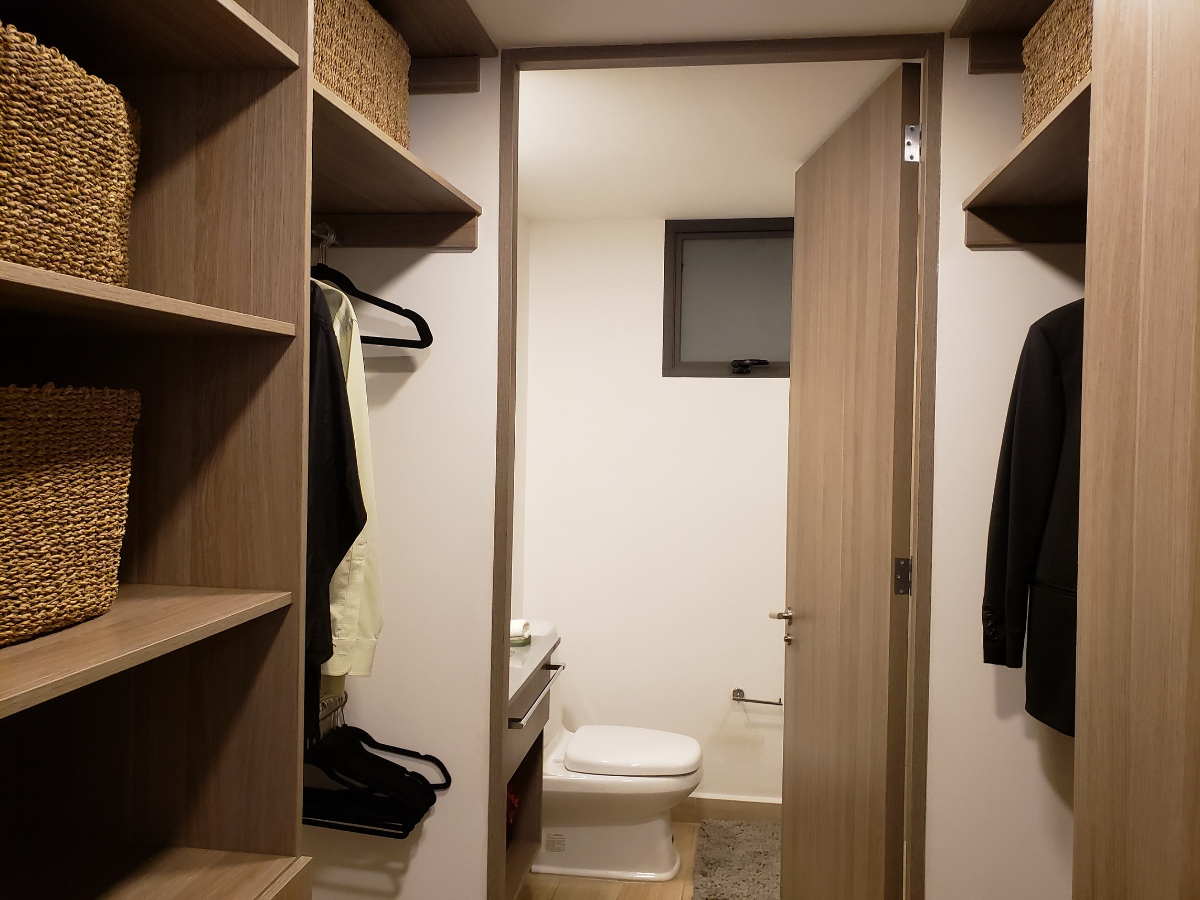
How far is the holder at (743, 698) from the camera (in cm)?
340.8
